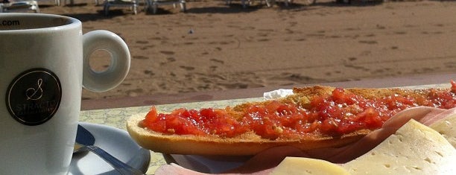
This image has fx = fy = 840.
Width of the coffee cup handle please. (Unit: inches) Round it. Approx. 1 inch.
How long would a straight line from the coffee cup handle located at (115, 59) to the toasted baguette slice located at (254, 139) be? (Unit: inches) Round it. Approx. 3 inches.
What is the depth value of the coffee cup handle? (Unit: inches) Round it. Approx. 18 inches.
Checking: how far is the toasted baguette slice located at (254, 139) from my camera right now? (Unit: inches) Round it. Approx. 18 inches.
